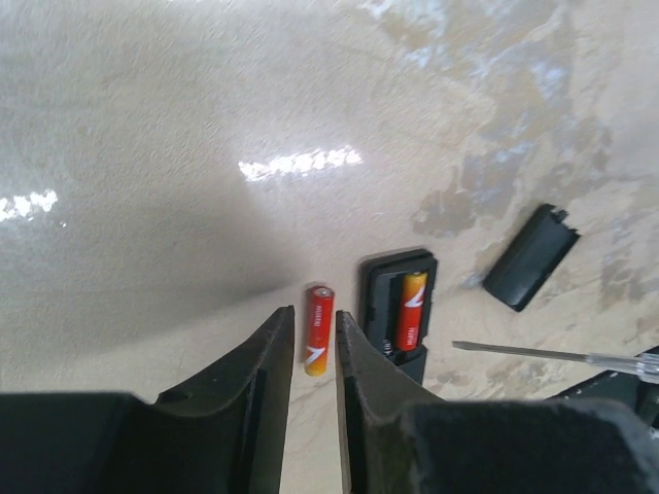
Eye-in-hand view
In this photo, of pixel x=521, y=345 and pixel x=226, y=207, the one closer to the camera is pixel x=226, y=207.
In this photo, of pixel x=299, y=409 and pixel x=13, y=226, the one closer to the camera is pixel x=13, y=226.
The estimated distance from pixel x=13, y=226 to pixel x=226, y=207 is 63 millimeters.
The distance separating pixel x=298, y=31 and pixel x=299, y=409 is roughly 169 millimeters.
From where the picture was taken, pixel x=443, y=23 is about 146 millimeters away.
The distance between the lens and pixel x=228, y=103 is 129 millimeters.
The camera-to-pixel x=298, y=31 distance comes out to 128 millimeters.
